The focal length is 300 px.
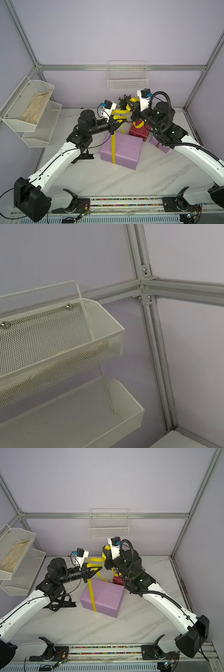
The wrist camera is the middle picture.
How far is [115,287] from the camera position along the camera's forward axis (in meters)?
0.75

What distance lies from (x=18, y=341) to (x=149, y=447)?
405mm

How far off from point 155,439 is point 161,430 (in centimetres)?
3.0

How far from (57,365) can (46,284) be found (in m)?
0.20

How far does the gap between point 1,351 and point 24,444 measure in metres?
0.17

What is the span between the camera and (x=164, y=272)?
72.5 cm

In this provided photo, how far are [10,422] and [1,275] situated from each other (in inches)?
9.80

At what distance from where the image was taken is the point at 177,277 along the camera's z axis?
2.267ft

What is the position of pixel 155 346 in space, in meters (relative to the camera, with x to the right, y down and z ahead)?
(0.116, 0.025, 0.825)

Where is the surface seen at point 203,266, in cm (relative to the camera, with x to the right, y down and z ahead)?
(18.4, -13.6, 60.6)

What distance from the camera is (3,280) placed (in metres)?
0.65

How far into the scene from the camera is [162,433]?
89.6cm

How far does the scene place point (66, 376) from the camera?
581mm

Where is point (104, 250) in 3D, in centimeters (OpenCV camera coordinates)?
(-0.7, -17.4, 73.5)

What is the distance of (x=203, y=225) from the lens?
57.6 cm

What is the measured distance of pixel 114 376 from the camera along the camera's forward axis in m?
0.79

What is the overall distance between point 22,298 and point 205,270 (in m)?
0.35

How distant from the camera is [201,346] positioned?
2.257 feet
